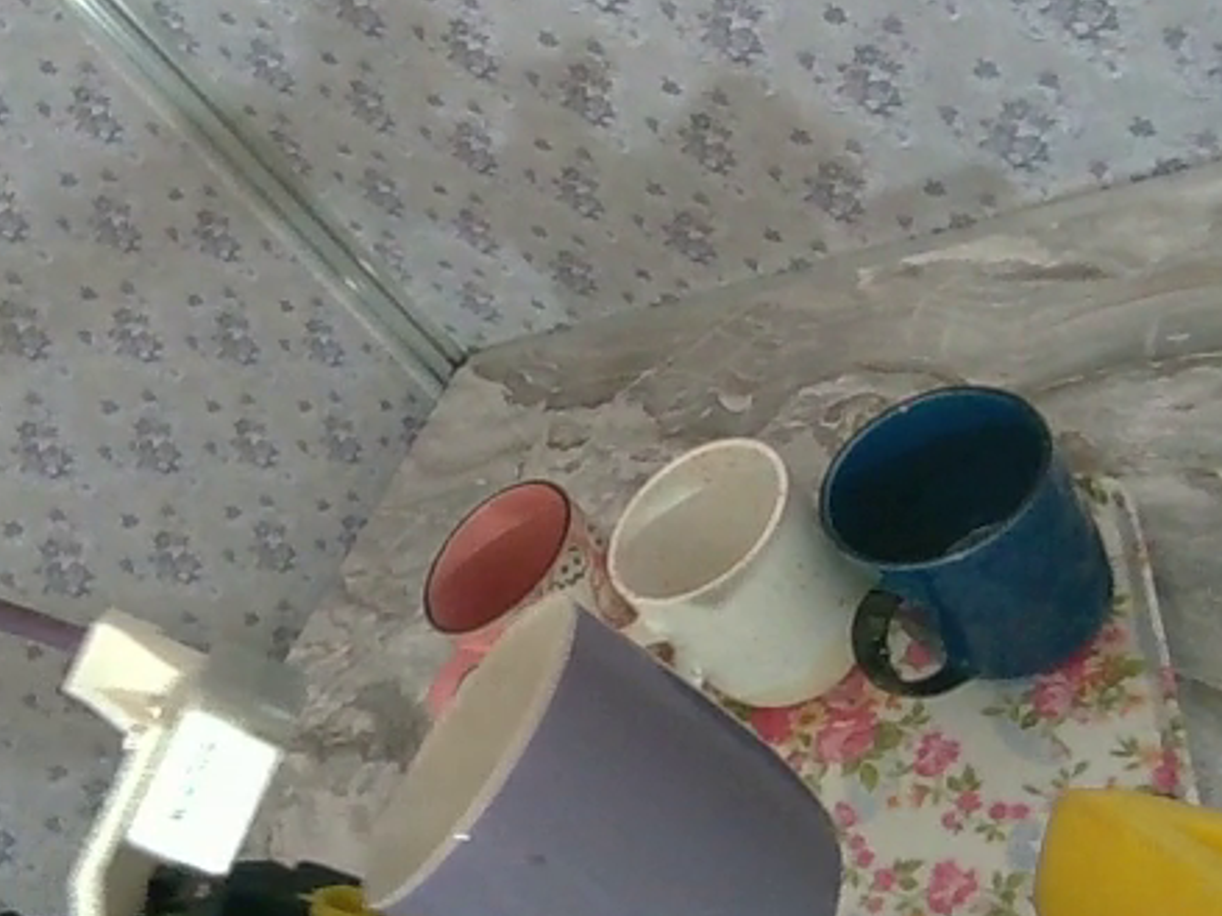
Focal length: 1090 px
- Compared with the right side of the image, does the left side show more or less of the dark blue mug?
- Less.
- If you stood in front of the camera looking at it, would the dark blue mug be on your left?
- Yes.
